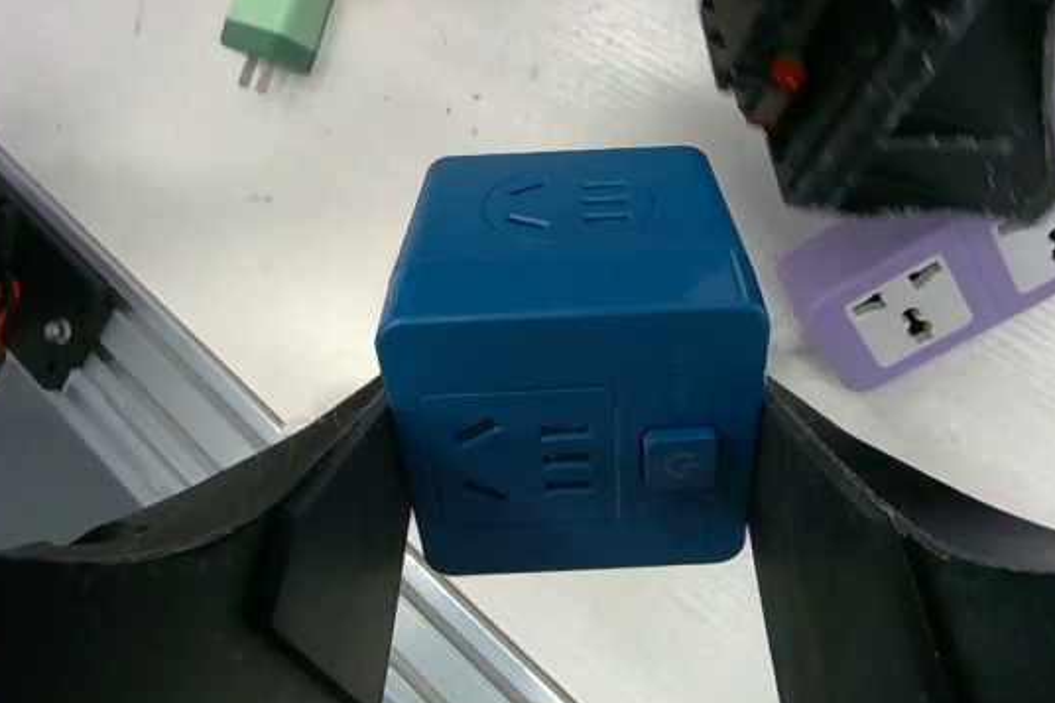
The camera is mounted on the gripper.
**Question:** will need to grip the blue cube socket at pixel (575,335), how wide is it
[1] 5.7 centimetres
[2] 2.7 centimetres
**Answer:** [1]

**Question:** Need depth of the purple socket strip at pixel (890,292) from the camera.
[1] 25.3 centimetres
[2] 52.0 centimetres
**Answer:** [1]

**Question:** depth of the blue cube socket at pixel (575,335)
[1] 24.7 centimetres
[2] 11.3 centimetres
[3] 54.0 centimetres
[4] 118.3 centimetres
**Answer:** [2]

